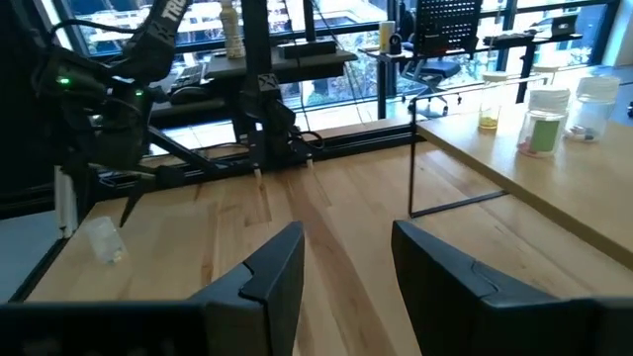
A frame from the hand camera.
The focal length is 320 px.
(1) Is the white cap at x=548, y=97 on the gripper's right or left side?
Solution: Right
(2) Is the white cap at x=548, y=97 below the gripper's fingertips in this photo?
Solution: No
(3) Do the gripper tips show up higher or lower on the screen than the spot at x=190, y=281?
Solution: Higher
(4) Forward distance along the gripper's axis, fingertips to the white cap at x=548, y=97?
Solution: ~195 mm
